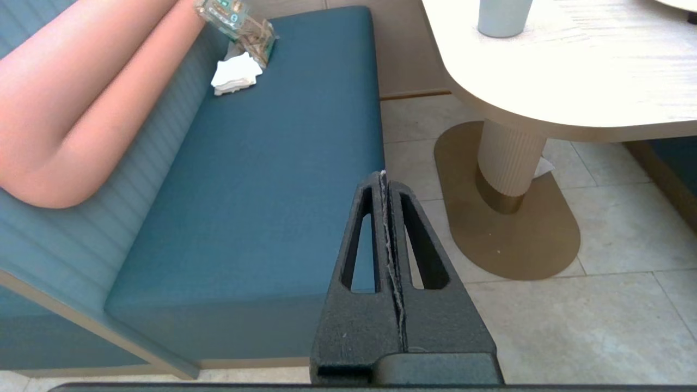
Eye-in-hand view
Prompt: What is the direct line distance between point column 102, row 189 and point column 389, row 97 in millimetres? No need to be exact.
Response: 1295 millimeters

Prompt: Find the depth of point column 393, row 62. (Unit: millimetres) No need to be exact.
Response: 1544 millimeters

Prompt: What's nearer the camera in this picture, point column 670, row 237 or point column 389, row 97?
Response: point column 670, row 237

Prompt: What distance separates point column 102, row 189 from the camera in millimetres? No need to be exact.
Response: 655 millimeters

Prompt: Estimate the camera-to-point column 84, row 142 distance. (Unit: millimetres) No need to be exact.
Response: 590 millimeters

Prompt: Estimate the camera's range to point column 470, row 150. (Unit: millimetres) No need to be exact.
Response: 1385 millimeters

